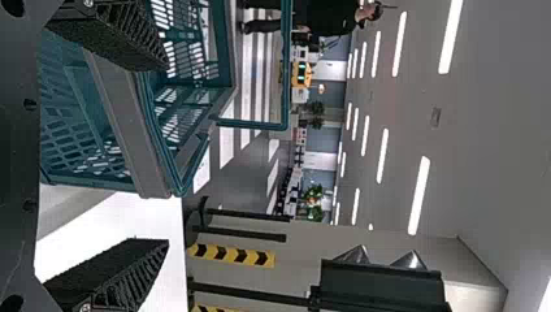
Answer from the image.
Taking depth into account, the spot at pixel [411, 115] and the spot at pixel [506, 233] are 2.84 m apart.
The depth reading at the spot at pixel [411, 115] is 4.78 m.
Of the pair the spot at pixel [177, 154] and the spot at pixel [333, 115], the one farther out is the spot at pixel [333, 115].
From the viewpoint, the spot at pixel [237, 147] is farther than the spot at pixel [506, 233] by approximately 1.67 m.
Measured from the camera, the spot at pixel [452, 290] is 2.29 m away.
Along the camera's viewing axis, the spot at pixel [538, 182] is 2.03 m out.
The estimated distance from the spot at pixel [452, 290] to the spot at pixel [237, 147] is 2.88 m.
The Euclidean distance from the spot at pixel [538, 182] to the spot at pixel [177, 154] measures 2.64 m.
